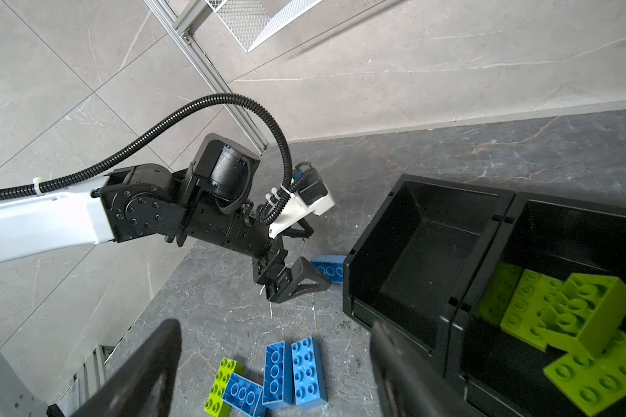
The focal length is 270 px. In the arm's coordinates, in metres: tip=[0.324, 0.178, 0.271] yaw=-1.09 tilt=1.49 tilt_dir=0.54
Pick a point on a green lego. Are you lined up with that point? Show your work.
Green lego: pixel (581, 381)
Going straight down, the gripper lands: below the image
Gap right in the image: about 0.122 m
Gap up in the image: about 0.037 m
Image right, in the arm's axes = (cos(yaw), sin(yaw)) = (cos(-1.09), sin(-1.09)) = (0.462, -0.887)
Image up, in the arm's axes = (-sin(yaw), cos(yaw)) = (0.887, 0.462)
Move = gap right * image right + gap up * image up = 0.122 * (0.462, -0.887) + 0.037 * (0.887, 0.462) = (0.089, -0.091) m
Target = tip + move = (0.324, 0.178) + (0.089, -0.091) = (0.413, 0.087) m
Length of the move = sqrt(0.089^2 + (-0.091)^2) = 0.127 m
Lined up (within 0.02 m)? 0.127 >= 0.02, so no
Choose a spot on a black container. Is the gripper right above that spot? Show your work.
Black container: pixel (415, 257)
Going straight down, the gripper lands: below the image
Gap right in the image: about 0.061 m
Gap up in the image: about 0.186 m
Image right, in the arm's axes = (cos(yaw), sin(yaw)) = (cos(-1.09), sin(-1.09)) = (0.462, -0.887)
Image up, in the arm's axes = (-sin(yaw), cos(yaw)) = (0.887, 0.462)
Move = gap right * image right + gap up * image up = 0.061 * (0.462, -0.887) + 0.186 * (0.887, 0.462) = (0.193, 0.032) m
Target = tip + move = (0.324, 0.178) + (0.193, 0.032) = (0.517, 0.210) m
Length of the move = sqrt(0.193^2 + 0.032^2) = 0.196 m
Lined up (within 0.02 m)? 0.196 >= 0.02, so no
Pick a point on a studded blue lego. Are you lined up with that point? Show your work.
Studded blue lego: pixel (307, 356)
Going straight down, the gripper lands: below the image
Gap right in the image: about -0.106 m
Gap up in the image: about 0.114 m
Image right, in the arm's axes = (cos(yaw), sin(yaw)) = (cos(-1.09), sin(-1.09)) = (0.462, -0.887)
Image up, in the arm's axes = (-sin(yaw), cos(yaw)) = (0.887, 0.462)
Move = gap right * image right + gap up * image up = -0.106 * (0.462, -0.887) + 0.114 * (0.887, 0.462) = (0.052, 0.147) m
Target = tip + move = (0.324, 0.178) + (0.052, 0.147) = (0.376, 0.325) m
Length of the move = sqrt(0.052^2 + 0.147^2) = 0.156 m
Lined up (within 0.02 m)? 0.156 >= 0.02, so no
